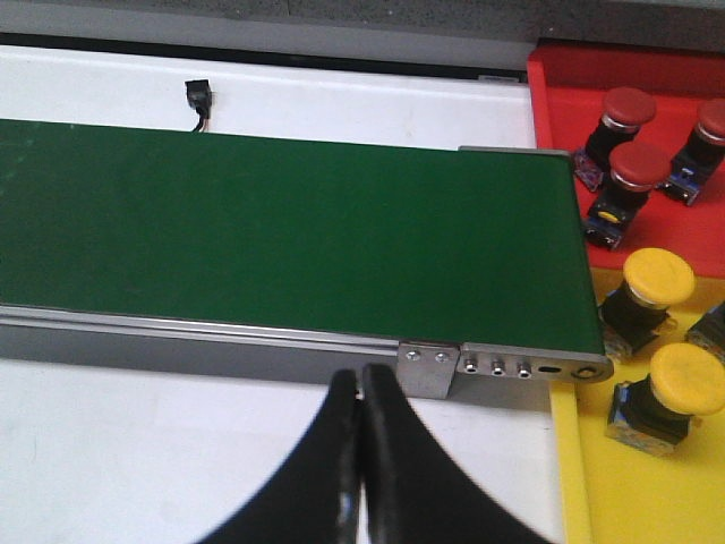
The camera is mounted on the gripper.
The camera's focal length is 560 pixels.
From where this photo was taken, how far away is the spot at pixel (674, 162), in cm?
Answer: 43.2 cm
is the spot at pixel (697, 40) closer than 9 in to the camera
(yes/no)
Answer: no
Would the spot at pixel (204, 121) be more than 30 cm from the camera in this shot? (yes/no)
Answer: yes
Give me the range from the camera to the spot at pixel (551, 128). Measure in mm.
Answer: 499 mm
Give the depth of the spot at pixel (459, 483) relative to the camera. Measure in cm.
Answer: 7.2 cm
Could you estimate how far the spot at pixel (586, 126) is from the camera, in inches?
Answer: 19.7 in
